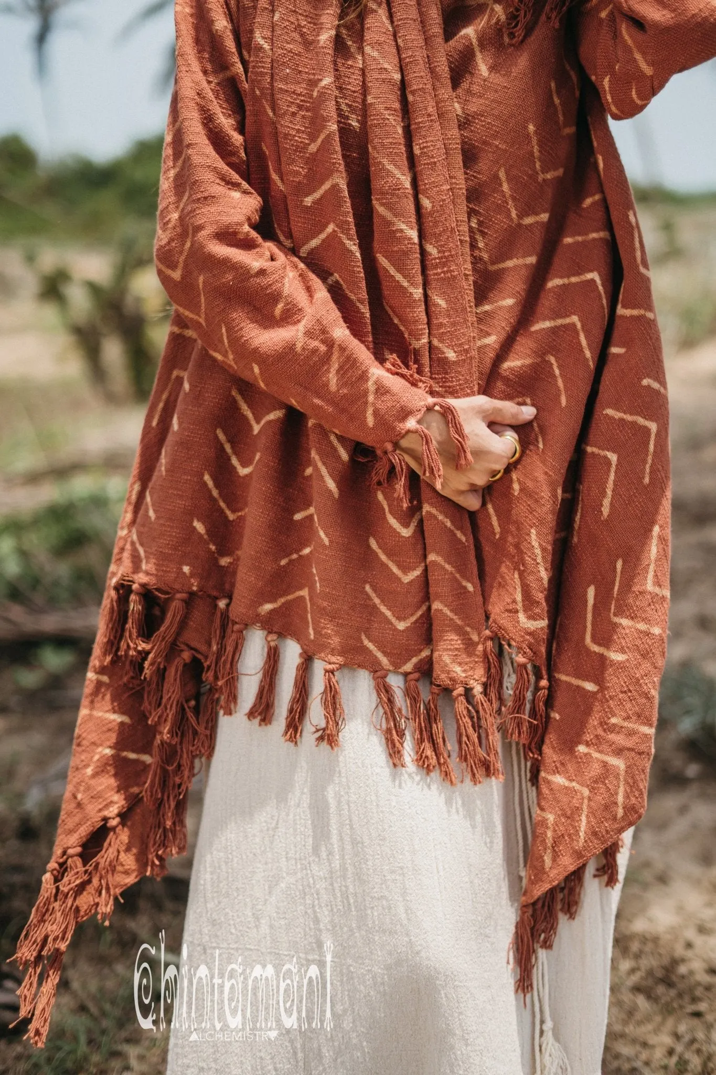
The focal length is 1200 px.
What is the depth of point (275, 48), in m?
0.909
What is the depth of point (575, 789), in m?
0.910
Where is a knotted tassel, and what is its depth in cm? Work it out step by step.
Position in the image: (107, 868)
Edge pixels: (102, 921), (113, 817)
Span in the image = √((113 - 102)² + (921 - 817)²) = 105 px
Real span ≈ 8.8 cm
Depth = focal length × real span / span in the image = 1200 × 8.8 / 105 = 100.6 cm
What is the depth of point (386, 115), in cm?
89.7
